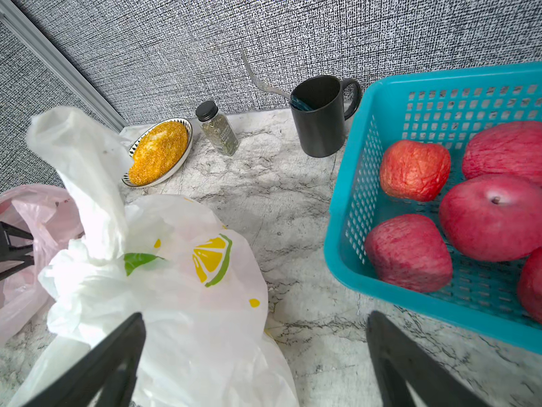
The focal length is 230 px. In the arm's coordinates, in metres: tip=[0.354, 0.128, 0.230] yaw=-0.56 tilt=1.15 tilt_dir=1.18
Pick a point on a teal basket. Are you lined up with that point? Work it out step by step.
Teal basket: pixel (344, 225)
Going straight down, the gripper lands at: (324, 365)
Error right in the picture ≈ 0.049 m
Error up in the picture ≈ 0.100 m
Picture right, in the arm's axes = (cos(yaw), sin(yaw)) = (cos(-0.56), sin(-0.56)) = (0.847, -0.531)
Picture up, in the arm's axes = (-sin(yaw), cos(yaw)) = (0.531, 0.847)
Move = error right × picture right + error up × picture up = 0.049 × (0.847, -0.531) + 0.100 × (0.531, 0.847) = (0.095, 0.059) m
New position = tip + move = (0.354, 0.128) + (0.095, 0.059) = (0.449, 0.187) m
Distance to move = √(0.095² + 0.059²) = 0.112 m
Lined up (within 0.02 m)? 0.112 ≥ 0.02, so no
